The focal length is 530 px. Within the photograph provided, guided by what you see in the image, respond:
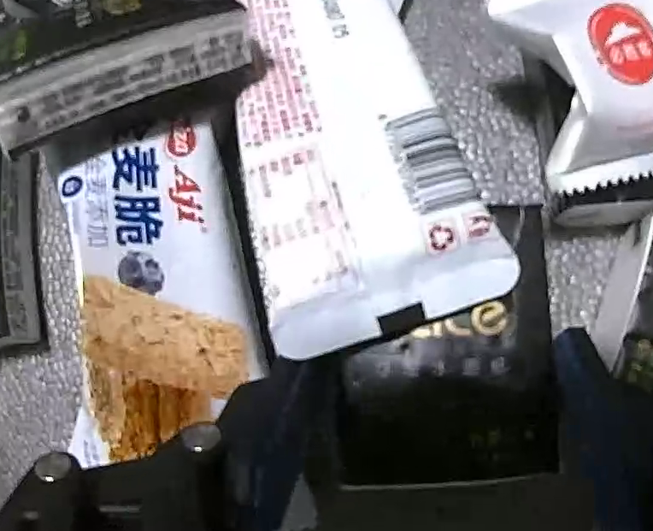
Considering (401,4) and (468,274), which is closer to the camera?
(468,274)

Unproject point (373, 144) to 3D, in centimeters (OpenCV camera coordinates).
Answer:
(1.1, -2.8, 12.0)

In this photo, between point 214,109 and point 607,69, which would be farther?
point 214,109

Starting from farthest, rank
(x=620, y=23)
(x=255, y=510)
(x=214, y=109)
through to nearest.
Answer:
(x=214, y=109)
(x=620, y=23)
(x=255, y=510)

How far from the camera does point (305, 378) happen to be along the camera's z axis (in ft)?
0.353

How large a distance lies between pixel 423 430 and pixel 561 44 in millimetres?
97

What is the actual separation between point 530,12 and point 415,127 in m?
0.041

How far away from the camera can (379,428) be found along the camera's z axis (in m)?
0.112

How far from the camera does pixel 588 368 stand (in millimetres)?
95

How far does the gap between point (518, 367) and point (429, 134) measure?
5.7 cm

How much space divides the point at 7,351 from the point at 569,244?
7.06 inches

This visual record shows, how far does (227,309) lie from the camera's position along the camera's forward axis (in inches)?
4.85

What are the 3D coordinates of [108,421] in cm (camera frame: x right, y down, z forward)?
(-5.0, 3.6, 10.8)

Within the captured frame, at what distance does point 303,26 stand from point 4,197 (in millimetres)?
107

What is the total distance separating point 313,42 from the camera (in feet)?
0.437

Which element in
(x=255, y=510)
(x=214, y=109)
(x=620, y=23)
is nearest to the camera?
(x=255, y=510)

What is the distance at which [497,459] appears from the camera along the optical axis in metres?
0.109

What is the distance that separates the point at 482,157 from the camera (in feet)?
0.476

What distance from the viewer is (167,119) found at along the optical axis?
127 mm

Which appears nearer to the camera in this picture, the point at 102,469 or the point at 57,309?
the point at 102,469

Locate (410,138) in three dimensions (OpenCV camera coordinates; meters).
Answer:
(0.019, -0.030, 0.119)

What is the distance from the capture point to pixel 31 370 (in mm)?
148

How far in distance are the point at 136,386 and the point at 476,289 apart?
7.7 cm
